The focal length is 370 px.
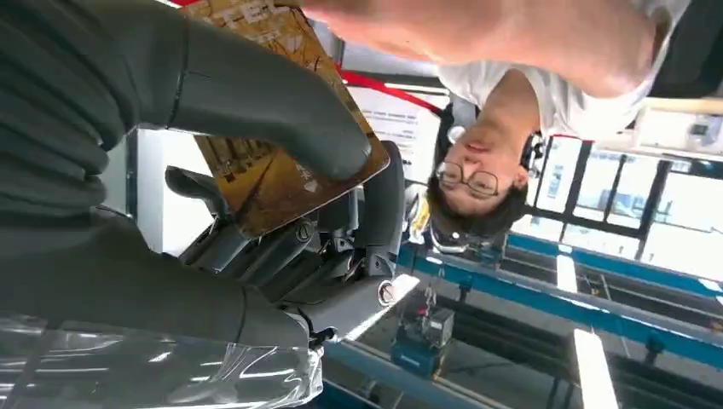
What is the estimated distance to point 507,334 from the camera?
3.094 meters

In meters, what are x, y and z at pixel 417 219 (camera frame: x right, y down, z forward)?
(0.295, 0.066, 1.970)

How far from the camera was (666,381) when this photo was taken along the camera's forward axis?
2695 millimetres

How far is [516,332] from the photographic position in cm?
311.5

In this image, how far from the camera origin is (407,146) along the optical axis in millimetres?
6486

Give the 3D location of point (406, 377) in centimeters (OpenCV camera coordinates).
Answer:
(25.7, 99.4, 213.6)

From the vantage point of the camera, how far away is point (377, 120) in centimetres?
669.9

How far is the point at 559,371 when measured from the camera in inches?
109.77

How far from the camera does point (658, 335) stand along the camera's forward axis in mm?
3199

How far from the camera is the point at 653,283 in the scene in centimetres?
454.3
